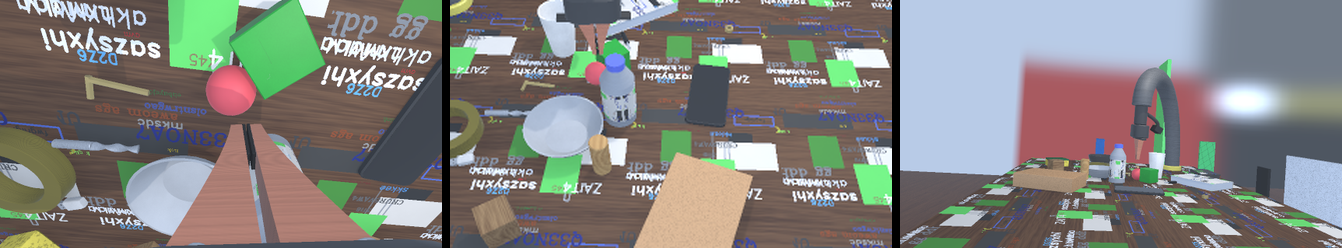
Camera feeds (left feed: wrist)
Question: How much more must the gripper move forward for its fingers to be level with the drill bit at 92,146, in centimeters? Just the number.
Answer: 7.4

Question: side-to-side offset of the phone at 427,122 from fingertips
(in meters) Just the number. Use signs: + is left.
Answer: -0.191

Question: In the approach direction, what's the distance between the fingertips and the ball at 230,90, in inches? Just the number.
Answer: 1.4

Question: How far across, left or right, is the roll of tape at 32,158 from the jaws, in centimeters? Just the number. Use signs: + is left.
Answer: 21.1

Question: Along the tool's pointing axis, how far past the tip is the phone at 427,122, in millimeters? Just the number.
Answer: 64

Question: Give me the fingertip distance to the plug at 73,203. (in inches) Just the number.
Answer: 10.7

